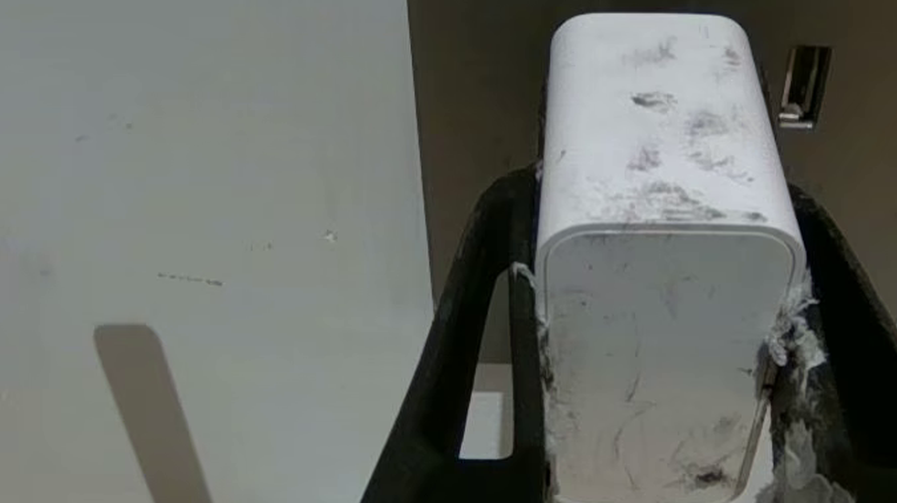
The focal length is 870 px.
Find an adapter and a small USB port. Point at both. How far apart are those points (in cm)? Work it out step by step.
Adapter: at (657, 282), depth ≈ 9.8 cm
Small USB port: at (804, 82), depth ≈ 13.6 cm
Gap in the image plane ≈ 4.0 cm
Depth gap = 13.6 - 9.8 = 3.8 cm
Distance = sqrt(gap in the image plane^2 + depth gap^2) = sqrt(4.0^2 + 3.8^2) = 5.5 cm
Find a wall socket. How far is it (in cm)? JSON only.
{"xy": [891, 57], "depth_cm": 13.4}
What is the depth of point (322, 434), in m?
0.18
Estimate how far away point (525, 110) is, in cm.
13.9
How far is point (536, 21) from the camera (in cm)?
13.2
